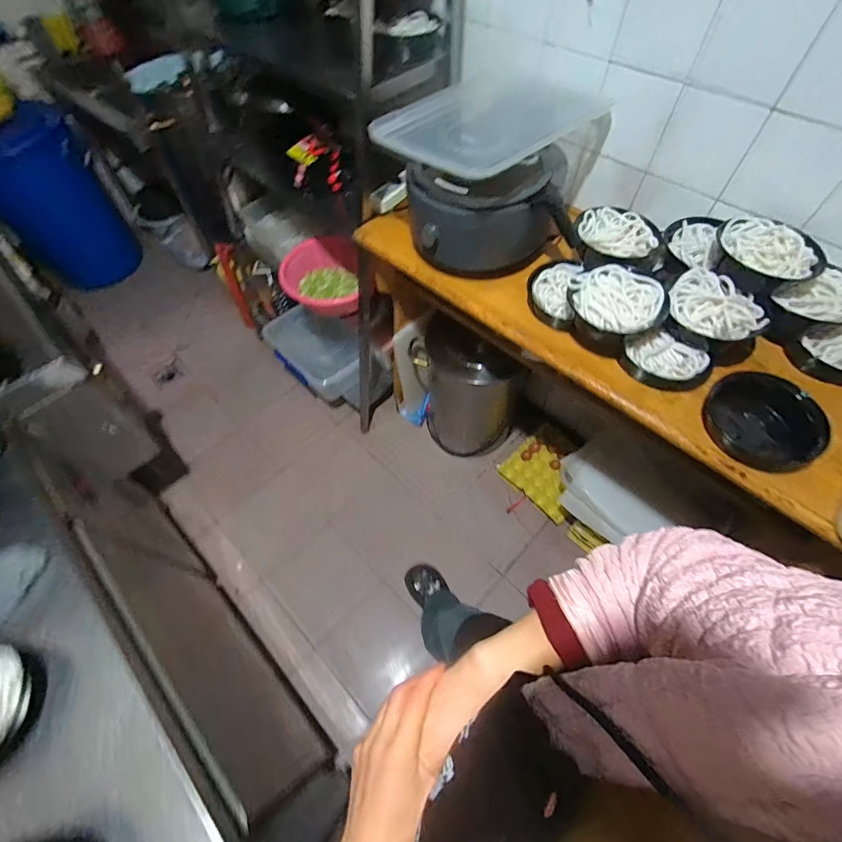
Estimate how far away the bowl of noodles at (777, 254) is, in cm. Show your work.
Edge pixels: (715, 264), (825, 264)
Real size ≈ 19.6 cm
Apparent size = 825 − 715 = 110 px
Focal length ≈ 400 px
Depth = focal length × real size ÷ apparent size = 400 × 19.6 ÷ 110 = 71.3 cm
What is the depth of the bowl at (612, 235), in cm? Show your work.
Edge pixels: (577, 237), (662, 238)
Real size ≈ 17.5 cm
Apparent size = √((662 − 577)² + (238 − 237)²) = 85 px
Depth = focal length × real size ÷ apparent size = 400 × 17.5 ÷ 85 = 82.4 cm
